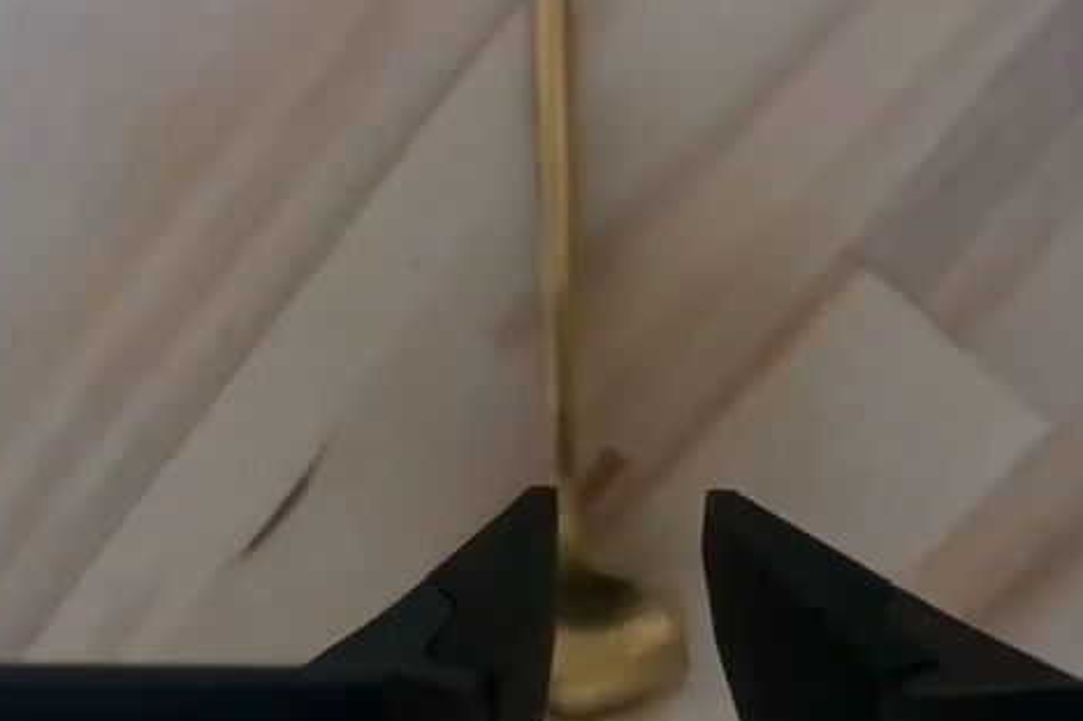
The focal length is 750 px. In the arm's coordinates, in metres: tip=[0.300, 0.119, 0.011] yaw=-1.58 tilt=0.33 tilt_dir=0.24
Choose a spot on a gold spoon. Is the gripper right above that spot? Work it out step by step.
Gold spoon: at (622, 638)
Where the gripper would land: (642, 511)
Error right in the picture ≈ -0.003 m
Error up in the picture ≈ -0.020 m
Picture right, in the arm's axes = (cos(yaw), sin(yaw)) = (cos(-1.58), sin(-1.58)) = (-0.009, -1.000)
Picture up, in the arm's axes = (-sin(yaw), cos(yaw)) = (1.000, -0.009)
Move = error right × picture right + error up × picture up = -0.003 × (-0.009, -1.000) + (-0.020) × (1.000, -0.009) = (-0.020, 0.003) m
Target = tip + move = (0.300, 0.119) + (-0.020, 0.003) = (0.280, 0.122) m
Length of the move = √((-0.020)² + 0.003²) = 0.02022 m
Lined up (within 0.02 m)? 0.02022 ≥ 0.02, so no
